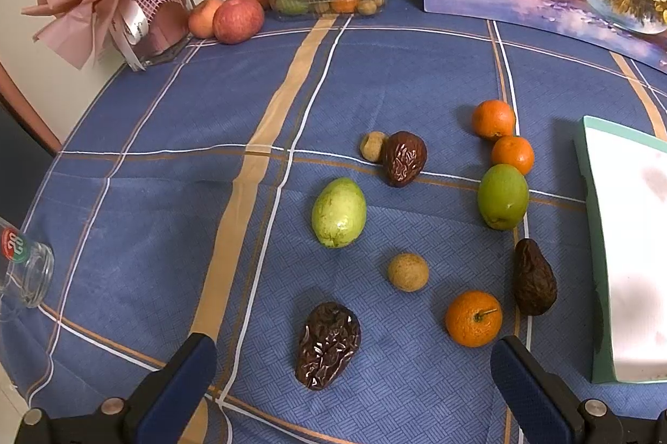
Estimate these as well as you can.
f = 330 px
The dark wrinkled fruit near [328, 344] lies at a distance from the green round fruit near [502, 196] of about 15.0cm.
The physical width of the dark wrinkled fruit near [328, 344] comes out to 3.3cm.
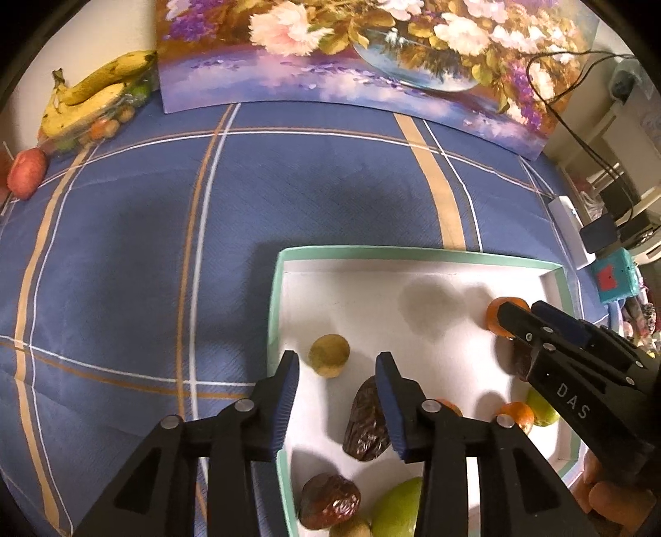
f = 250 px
The tray near [418, 305] lies at a distance from the small tan round fruit near [329, 353] of about 7.9cm.
The physical width of the small tan round fruit near [329, 353] comes out to 2.2cm.
